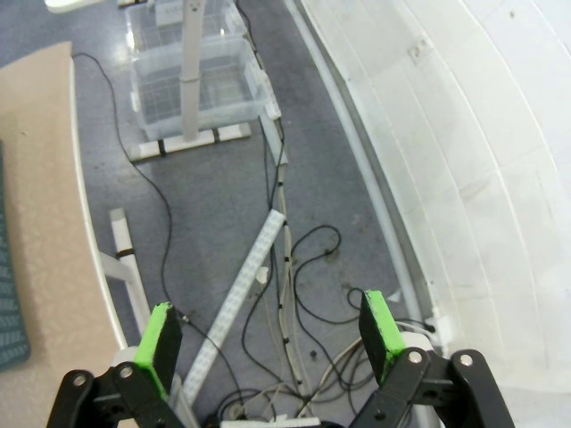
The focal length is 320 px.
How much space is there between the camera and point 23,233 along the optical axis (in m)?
0.28

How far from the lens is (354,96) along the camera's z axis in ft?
4.63

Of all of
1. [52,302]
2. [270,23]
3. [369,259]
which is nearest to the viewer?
[52,302]

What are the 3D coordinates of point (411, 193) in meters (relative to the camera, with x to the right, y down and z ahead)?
(0.506, -0.122, 1.235)

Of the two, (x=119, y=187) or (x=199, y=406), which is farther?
(x=119, y=187)

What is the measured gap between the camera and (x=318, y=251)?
50.53 inches

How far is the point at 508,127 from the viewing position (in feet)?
2.43

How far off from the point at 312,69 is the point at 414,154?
0.71 metres

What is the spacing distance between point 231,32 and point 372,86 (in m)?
0.70

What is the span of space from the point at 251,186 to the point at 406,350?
1217mm

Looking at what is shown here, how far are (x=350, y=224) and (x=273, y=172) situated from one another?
38.4 cm

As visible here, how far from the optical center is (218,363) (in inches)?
43.11

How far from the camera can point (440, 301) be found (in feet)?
3.96

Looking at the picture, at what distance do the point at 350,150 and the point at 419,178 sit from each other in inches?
14.87

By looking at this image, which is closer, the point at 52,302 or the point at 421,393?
the point at 421,393

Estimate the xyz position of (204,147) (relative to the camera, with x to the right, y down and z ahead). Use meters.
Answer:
(-0.329, -0.309, 1.275)

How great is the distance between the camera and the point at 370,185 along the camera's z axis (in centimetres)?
139.7

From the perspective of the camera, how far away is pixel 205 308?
1.13m

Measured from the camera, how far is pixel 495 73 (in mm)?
718

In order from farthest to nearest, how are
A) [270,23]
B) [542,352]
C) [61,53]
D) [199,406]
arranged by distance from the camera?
1. [270,23]
2. [199,406]
3. [542,352]
4. [61,53]

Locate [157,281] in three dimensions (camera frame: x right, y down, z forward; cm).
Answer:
(-46.8, 21.2, 111.6)

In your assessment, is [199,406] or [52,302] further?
[199,406]

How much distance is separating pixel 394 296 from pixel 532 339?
2.067 ft
